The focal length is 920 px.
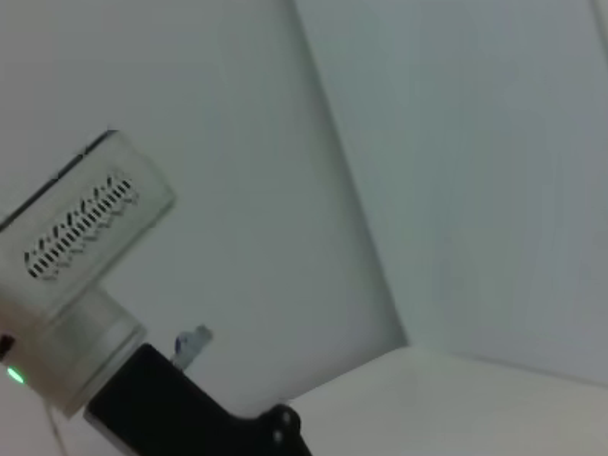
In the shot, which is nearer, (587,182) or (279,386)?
(587,182)

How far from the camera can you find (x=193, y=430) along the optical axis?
431 mm

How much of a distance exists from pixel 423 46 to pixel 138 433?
0.450m

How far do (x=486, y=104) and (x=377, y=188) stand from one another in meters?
0.225

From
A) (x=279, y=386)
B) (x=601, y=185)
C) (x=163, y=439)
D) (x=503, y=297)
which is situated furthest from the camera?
(x=279, y=386)

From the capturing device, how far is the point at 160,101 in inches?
36.49

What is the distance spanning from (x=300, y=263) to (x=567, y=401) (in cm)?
34.5

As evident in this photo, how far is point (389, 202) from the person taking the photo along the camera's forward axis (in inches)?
36.05

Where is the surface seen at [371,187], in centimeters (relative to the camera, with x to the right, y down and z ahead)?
(6.9, -4.1, 93.9)

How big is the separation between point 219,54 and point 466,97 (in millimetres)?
307

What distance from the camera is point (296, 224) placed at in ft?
3.237

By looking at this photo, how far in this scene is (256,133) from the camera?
964 millimetres

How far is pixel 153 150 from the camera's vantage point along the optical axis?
927 mm

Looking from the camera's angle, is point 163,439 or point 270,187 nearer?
point 163,439

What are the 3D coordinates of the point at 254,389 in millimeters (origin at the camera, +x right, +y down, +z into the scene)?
(-51, 170, 980)

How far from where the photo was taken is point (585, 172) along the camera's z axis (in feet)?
2.140

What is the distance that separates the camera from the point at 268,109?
0.966 meters

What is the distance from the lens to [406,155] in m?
0.854

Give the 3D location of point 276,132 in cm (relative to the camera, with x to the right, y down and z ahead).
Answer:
(-2.9, -10.1, 97.1)

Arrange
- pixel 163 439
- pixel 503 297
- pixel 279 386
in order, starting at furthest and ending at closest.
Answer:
pixel 279 386, pixel 503 297, pixel 163 439

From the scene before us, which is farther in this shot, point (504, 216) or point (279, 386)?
point (279, 386)

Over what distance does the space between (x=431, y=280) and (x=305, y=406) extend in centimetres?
17.8

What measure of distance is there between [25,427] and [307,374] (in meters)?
0.293
